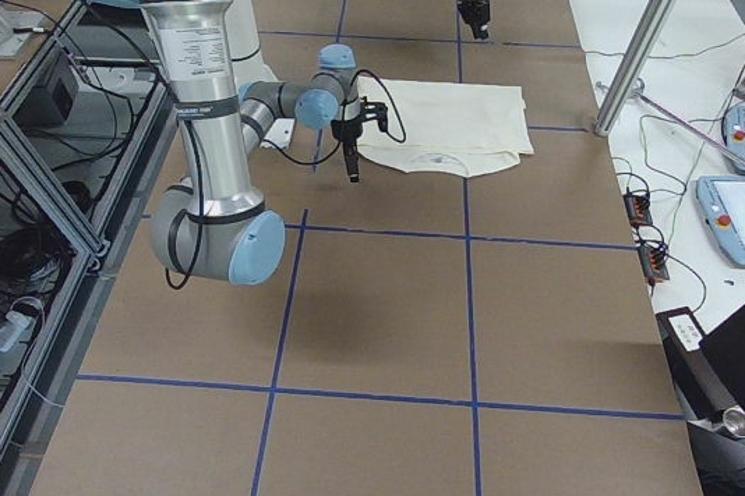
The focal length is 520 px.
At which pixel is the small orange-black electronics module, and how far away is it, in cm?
(636, 206), 138.3 cm
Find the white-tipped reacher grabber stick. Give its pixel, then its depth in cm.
(680, 120), 158.8 cm
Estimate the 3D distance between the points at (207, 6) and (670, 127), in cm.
151.0
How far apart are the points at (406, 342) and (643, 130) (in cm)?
109.5
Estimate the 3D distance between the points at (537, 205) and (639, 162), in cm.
46.2
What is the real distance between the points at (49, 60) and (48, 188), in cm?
43.8
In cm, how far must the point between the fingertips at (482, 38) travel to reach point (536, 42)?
35.0
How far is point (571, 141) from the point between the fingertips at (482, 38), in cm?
38.4
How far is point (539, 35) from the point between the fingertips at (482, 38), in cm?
38.7
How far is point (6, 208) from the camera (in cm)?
219.7
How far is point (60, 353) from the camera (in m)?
1.95
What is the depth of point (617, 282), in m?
1.17
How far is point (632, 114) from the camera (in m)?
1.65
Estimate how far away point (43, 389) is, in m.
1.86
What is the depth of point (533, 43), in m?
1.70
